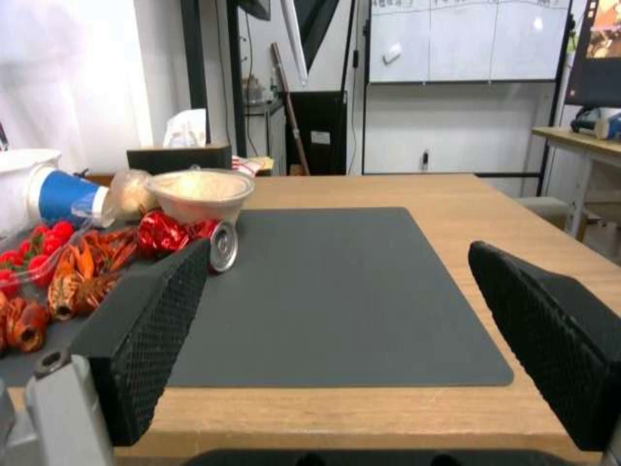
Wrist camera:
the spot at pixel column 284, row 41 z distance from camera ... 8.8 feet
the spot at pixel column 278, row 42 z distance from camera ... 8.8 feet
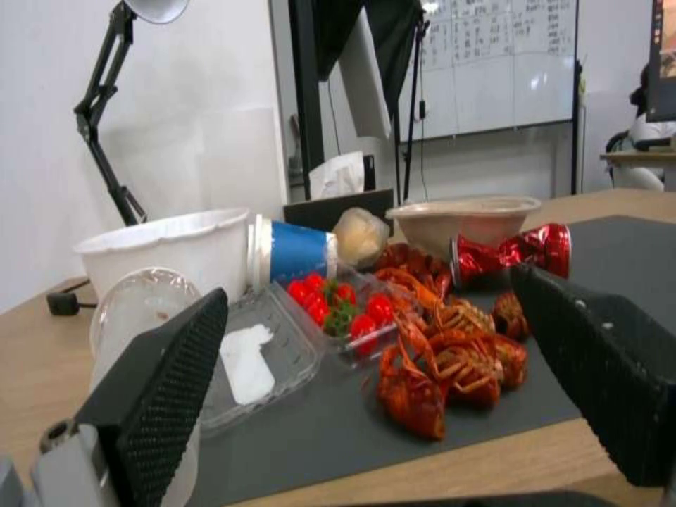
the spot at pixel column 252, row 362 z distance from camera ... 1.1 feet
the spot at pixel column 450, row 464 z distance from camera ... 0.7 feet
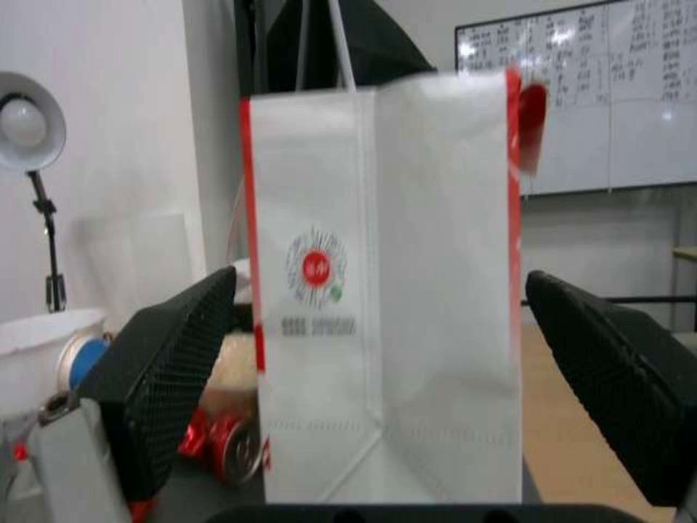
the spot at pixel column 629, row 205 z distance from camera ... 8.5 feet
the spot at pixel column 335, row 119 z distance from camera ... 0.8 feet
